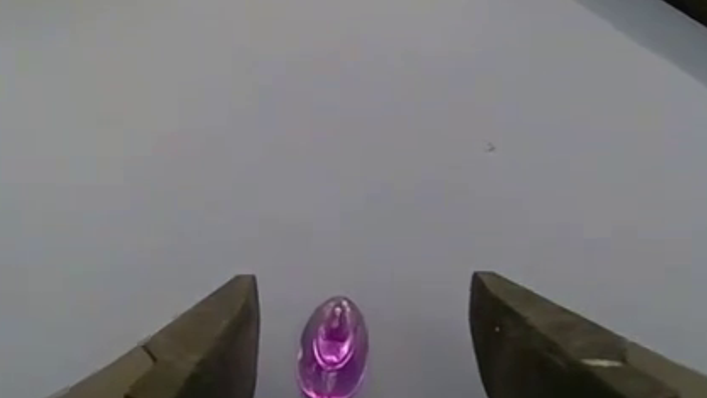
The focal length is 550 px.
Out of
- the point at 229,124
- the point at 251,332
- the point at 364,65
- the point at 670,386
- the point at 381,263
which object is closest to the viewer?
the point at 670,386

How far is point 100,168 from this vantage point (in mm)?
146

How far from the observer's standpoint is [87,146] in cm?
15.0

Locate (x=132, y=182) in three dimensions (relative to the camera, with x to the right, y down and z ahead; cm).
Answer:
(-5.9, -0.5, 14.4)

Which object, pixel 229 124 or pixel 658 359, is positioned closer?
pixel 658 359

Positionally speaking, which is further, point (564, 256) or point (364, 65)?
point (364, 65)

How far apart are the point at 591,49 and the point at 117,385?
0.609 feet

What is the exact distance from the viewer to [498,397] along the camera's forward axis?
95 mm

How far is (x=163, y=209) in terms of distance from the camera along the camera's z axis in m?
0.140

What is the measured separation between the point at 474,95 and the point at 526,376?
10.9cm

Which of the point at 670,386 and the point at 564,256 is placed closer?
the point at 670,386

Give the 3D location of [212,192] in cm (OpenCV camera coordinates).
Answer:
(-3.8, -0.2, 14.5)

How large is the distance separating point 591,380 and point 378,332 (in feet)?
0.204

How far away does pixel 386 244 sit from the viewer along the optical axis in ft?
0.462

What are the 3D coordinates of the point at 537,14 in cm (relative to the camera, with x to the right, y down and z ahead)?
(6.5, -6.6, 20.5)

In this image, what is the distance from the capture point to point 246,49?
180 mm

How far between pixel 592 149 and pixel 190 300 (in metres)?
0.121

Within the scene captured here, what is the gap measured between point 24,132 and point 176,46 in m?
0.055

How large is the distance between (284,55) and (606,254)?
111 millimetres

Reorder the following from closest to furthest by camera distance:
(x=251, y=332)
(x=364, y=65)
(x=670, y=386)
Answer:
(x=670, y=386) → (x=251, y=332) → (x=364, y=65)

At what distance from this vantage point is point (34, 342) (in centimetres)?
11.6

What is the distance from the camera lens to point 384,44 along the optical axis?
188mm

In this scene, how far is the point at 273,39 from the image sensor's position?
0.184 m
